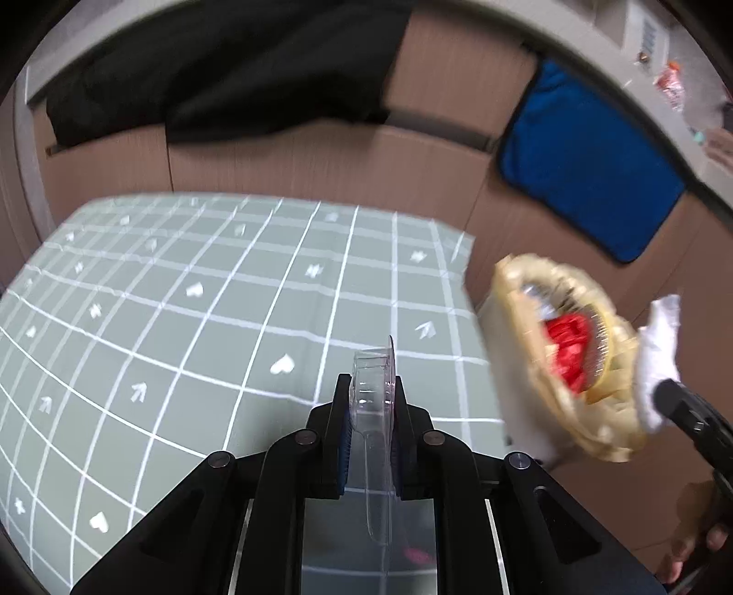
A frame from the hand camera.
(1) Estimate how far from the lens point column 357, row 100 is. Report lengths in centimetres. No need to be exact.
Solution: 23 cm
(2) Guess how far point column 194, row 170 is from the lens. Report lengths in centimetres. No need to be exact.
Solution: 31 cm
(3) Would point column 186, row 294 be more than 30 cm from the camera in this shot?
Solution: Nope
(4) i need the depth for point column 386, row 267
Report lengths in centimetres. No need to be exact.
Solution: 27 cm
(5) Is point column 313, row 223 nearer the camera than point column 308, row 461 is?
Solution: Nope
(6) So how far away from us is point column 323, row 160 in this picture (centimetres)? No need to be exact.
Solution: 30 cm
